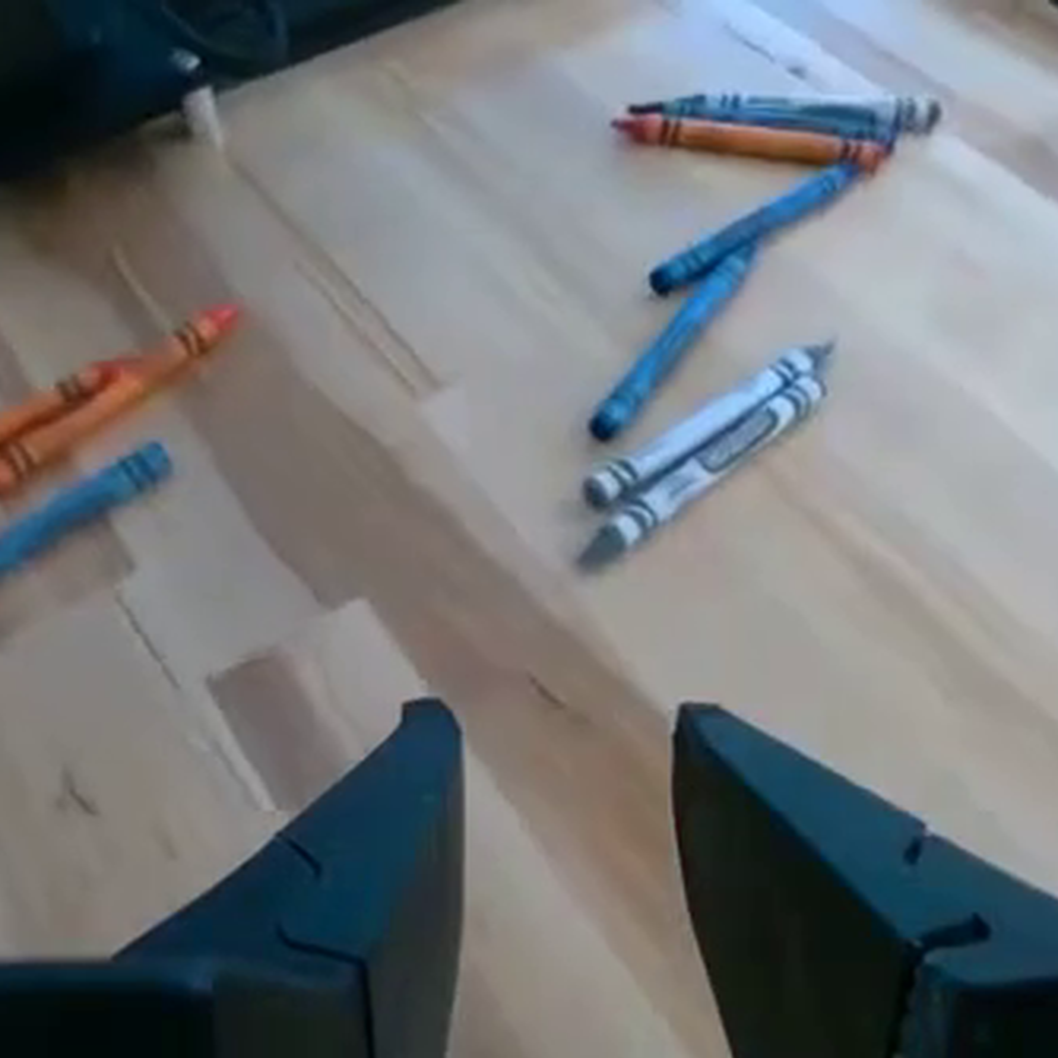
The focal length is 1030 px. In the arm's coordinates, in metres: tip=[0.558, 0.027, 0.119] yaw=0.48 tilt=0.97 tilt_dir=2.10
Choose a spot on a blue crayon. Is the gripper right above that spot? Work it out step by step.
Blue crayon: pixel (137, 470)
Where the gripper would land: (576, 997)
Error right in the image ~ -0.113 m
Error up in the image ~ 0.133 m
Image right, in the arm's axes = (cos(yaw), sin(yaw)) = (cos(0.48), sin(0.48)) = (0.887, 0.462)
Image up, in the arm's axes = (-sin(yaw), cos(yaw)) = (-0.462, 0.887)
Move = error right * image right + error up * image up = -0.113 * (0.887, 0.462) + 0.133 * (-0.462, 0.887) = (-0.162, 0.066) m
Target = tip + move = (0.558, 0.027) + (-0.162, 0.066) = (0.396, 0.093) m
Length of the move = sqrt((-0.162)**2 + 0.066**2) = 0.175 m
Lined up (within 0.02 m)? 0.175 >= 0.02, so no
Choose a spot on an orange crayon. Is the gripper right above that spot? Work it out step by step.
Orange crayon: pixel (45, 445)
Where the gripper would land: (576, 997)
Error right in the image ~ -0.140 m
Error up in the image ~ 0.143 m
Image right, in the arm's axes = (cos(yaw), sin(yaw)) = (cos(0.48), sin(0.48)) = (0.887, 0.462)
Image up, in the arm's axes = (-sin(yaw), cos(yaw)) = (-0.462, 0.887)
Move = error right * image right + error up * image up = -0.140 * (0.887, 0.462) + 0.143 * (-0.462, 0.887) = (-0.190, 0.062) m
Target = tip + move = (0.558, 0.027) + (-0.190, 0.062) = (0.368, 0.089) m
Length of the move = sqrt((-0.190)**2 + 0.062**2) = 0.200 m
Lined up (within 0.02 m)? 0.200 >= 0.02, so no
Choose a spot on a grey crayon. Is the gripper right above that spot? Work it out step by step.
Grey crayon: pixel (723, 457)
Where the gripper would land: (576, 997)
Error right in the image ~ 0.046 m
Error up in the image ~ 0.136 m
Image right, in the arm's axes = (cos(yaw), sin(yaw)) = (cos(0.48), sin(0.48)) = (0.887, 0.462)
Image up, in the arm's axes = (-sin(yaw), cos(yaw)) = (-0.462, 0.887)
Move = error right * image right + error up * image up = 0.046 * (0.887, 0.462) + 0.136 * (-0.462, 0.887) = (-0.022, 0.142) m
Target = tip + move = (0.558, 0.027) + (-0.022, 0.142) = (0.536, 0.169) m
Length of the move = sqrt((-0.022)**2 + 0.142**2) = 0.144 m
Lined up (within 0.02 m)? 0.144 >= 0.02, so no
